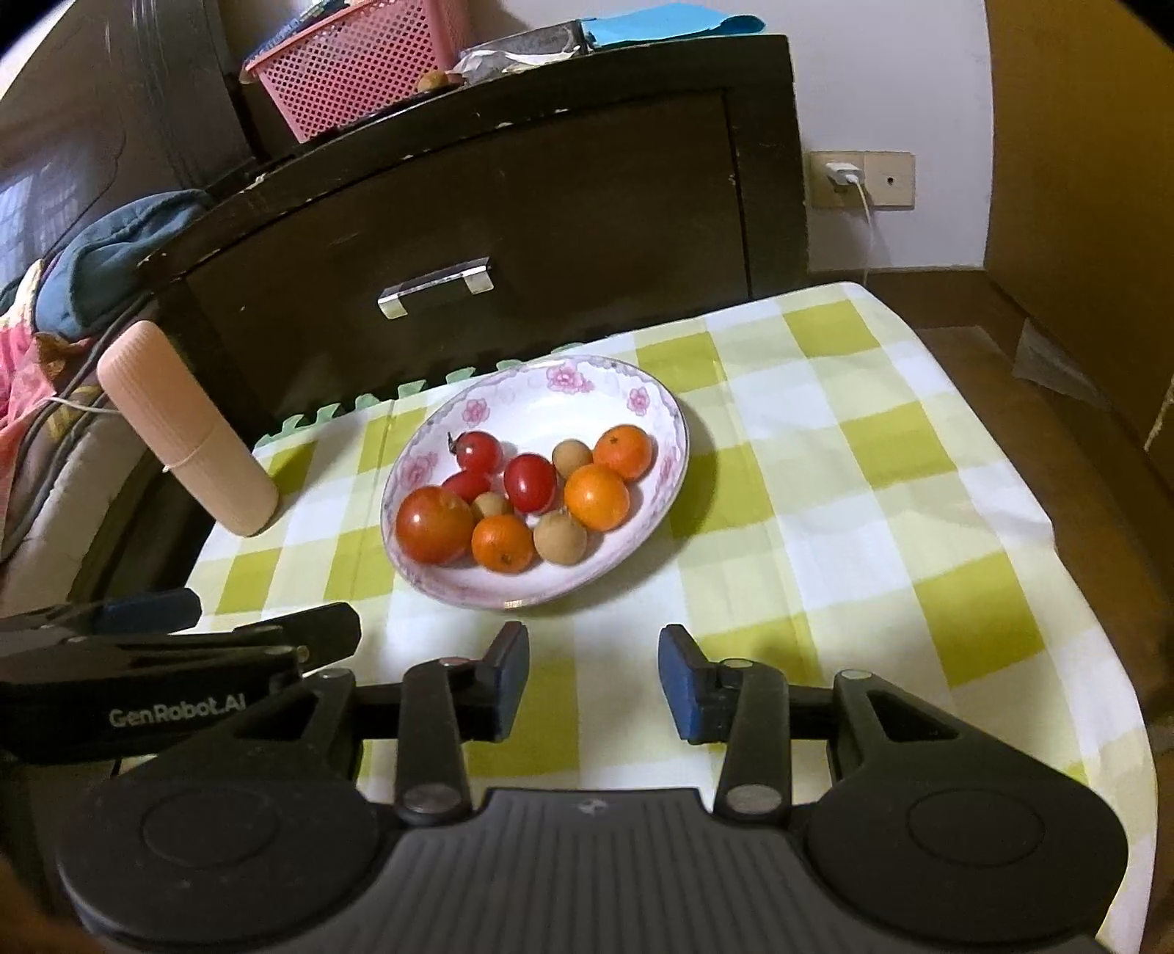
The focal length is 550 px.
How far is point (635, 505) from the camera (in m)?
0.29
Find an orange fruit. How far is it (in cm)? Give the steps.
Position in the image: (596, 498)
Opposite edges: (569, 478), (626, 516)
Span in pixels = sqrt((626 - 569)^2 + (516 - 478)^2) = 69 px
Actual span ≈ 3.5 cm
Depth = focal length * actual span / span in pixels = 550 * 3.5 / 69 = 27.9 cm
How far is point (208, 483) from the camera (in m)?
0.33
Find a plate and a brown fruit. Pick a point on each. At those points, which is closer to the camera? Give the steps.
Plate: at (544, 402), depth ≈ 36.0 cm
Brown fruit: at (560, 538), depth ≈ 26.9 cm
Depths: 26.9 < 36.0
Closer: brown fruit
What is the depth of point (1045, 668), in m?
0.18
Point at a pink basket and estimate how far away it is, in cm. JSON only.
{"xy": [376, 67], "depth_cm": 39.9}
